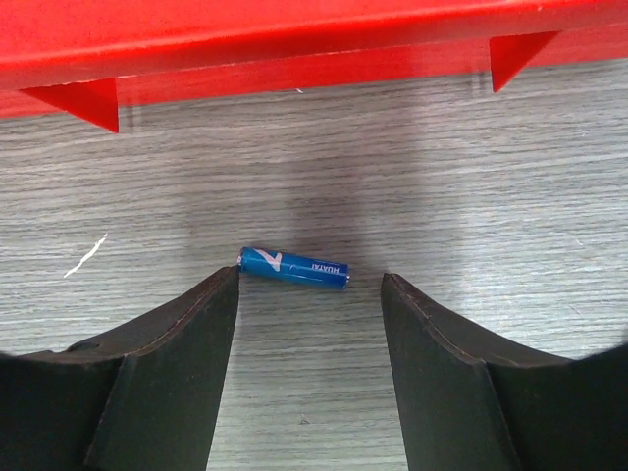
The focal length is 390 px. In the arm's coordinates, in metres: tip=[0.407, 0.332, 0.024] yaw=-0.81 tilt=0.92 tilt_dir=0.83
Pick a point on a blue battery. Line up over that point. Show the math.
Blue battery: pixel (294, 266)
Spot straight below the gripper: (308, 281)
Offset right in the picture ≈ -0.004 m
Offset up in the picture ≈ 0.007 m
Picture right, in the arm's axes = (cos(yaw), sin(yaw)) = (cos(-0.81), sin(-0.81)) = (0.689, -0.724)
Picture up, in the arm's axes = (-sin(yaw), cos(yaw)) = (0.724, 0.689)
Move = offset right × picture right + offset up × picture up = -0.004 × (0.689, -0.724) + 0.007 × (0.724, 0.689) = (0.002, 0.008) m
New position = tip + move = (0.407, 0.332) + (0.002, 0.008) = (0.409, 0.340) m
Length of the move = √(0.002² + 0.008²) = 0.008 m
Lined up before the move (within 0.02 m)? 0.008 < 0.02, so yes
